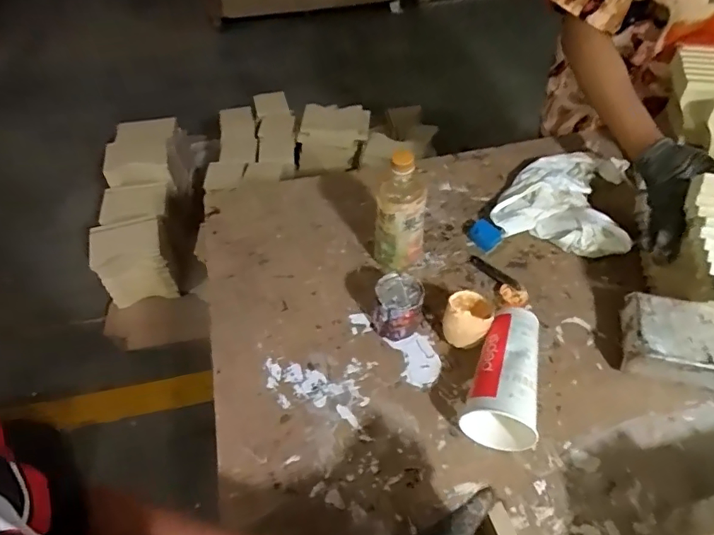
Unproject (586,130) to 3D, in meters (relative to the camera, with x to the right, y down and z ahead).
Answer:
(0.432, -0.258, 0.951)

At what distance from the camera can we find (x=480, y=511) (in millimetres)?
421

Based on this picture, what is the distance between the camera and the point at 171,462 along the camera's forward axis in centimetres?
149.9

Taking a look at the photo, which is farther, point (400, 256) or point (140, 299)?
point (140, 299)

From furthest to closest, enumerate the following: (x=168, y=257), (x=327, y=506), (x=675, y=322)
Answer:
(x=168, y=257) → (x=675, y=322) → (x=327, y=506)

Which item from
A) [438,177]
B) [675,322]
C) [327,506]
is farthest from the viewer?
[438,177]

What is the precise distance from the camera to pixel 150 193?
152.6 cm

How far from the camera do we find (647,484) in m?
0.595

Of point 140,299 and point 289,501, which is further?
point 140,299

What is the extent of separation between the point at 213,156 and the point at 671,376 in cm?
177.7

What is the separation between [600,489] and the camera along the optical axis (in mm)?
586

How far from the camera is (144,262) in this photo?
1457 mm

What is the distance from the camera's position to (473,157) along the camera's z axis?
0.906 meters

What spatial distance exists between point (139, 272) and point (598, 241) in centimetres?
122.8

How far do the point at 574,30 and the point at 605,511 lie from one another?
0.691m

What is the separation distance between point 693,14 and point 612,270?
0.393 meters

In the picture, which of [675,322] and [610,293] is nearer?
[675,322]

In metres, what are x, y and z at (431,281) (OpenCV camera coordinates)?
(0.112, 0.021, 0.753)

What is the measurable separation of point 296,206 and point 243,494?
17.98 inches

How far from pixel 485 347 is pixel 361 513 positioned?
24.4cm

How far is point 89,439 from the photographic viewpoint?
1.475m

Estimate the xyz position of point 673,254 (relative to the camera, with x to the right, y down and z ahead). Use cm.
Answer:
(43.6, -1.8, 69.5)

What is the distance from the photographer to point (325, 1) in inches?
91.90
